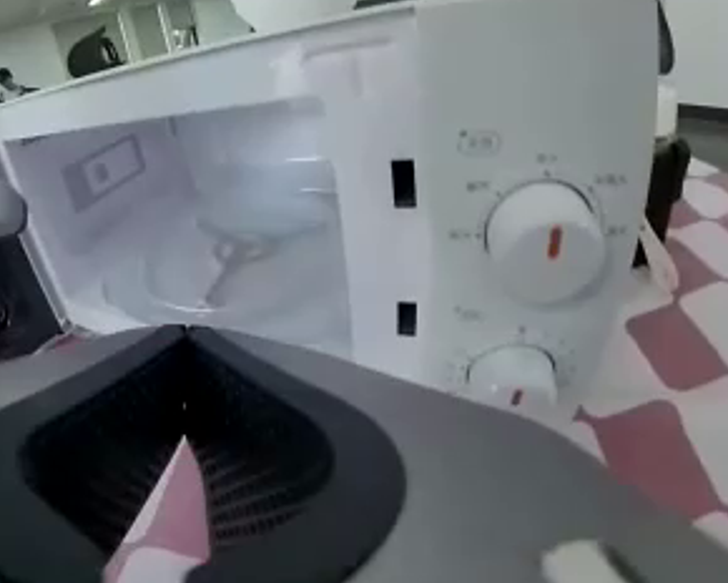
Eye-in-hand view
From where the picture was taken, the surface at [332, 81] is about 14.2 cm away.
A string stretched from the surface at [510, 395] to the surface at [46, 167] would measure 38.5 cm.
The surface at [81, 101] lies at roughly 15.7 cm from the camera.
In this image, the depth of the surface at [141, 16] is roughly 309.1 cm.
